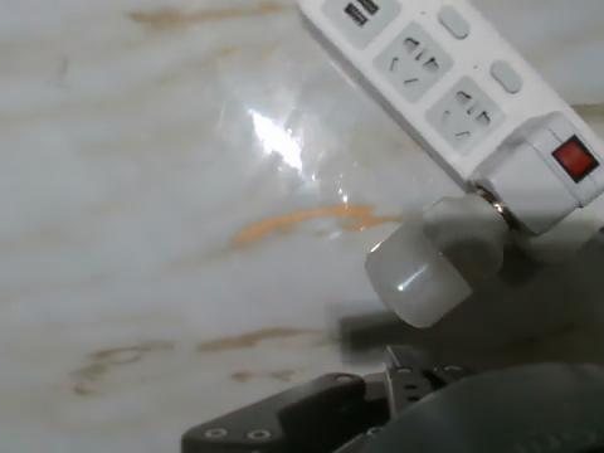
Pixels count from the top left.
**Question:** For the spot seen at (554, 170) and the spot at pixel (49, 432), whose distance to the camera is larger?
**Answer:** spot at pixel (49, 432)

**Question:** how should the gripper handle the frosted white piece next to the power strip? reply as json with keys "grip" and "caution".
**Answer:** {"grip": "gentle, with light even pressure", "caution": "it may be fragile, so don't squeeze hard or knock it against the power strip"}

**Question:** Say which is nearer to the lens: the strip seen at (428, 77) or the bulb seen at (415, 277).
**Answer:** bulb

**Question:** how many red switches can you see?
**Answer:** there's one red switch.

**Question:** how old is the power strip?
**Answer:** can't tell from a photo

